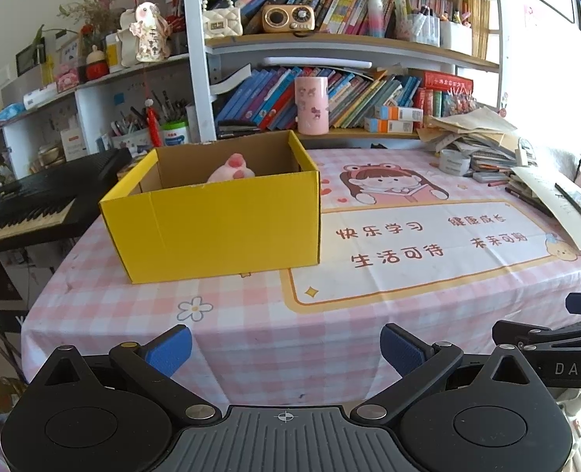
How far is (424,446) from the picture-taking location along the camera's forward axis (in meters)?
0.043

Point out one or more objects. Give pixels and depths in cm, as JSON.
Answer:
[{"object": "pink toy", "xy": [233, 167], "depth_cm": 40.9}]

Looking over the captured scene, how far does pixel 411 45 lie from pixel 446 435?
86.9cm

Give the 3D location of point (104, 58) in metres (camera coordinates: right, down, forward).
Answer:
(-0.527, -0.524, 0.598)

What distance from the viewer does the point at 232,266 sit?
32.4cm

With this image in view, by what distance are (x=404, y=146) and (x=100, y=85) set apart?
102.8 centimetres

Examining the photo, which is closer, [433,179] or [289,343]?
[289,343]

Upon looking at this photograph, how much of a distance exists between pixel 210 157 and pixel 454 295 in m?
0.404

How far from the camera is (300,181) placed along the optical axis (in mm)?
279

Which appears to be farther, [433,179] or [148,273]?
[433,179]

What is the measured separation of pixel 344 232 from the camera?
399 millimetres

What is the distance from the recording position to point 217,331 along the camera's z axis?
10.35 inches

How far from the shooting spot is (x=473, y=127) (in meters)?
0.615

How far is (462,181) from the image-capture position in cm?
56.9

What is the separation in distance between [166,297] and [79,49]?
3.261ft

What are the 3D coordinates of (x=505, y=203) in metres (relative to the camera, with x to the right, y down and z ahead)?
(0.445, -0.075, 0.483)

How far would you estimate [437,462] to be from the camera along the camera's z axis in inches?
1.49
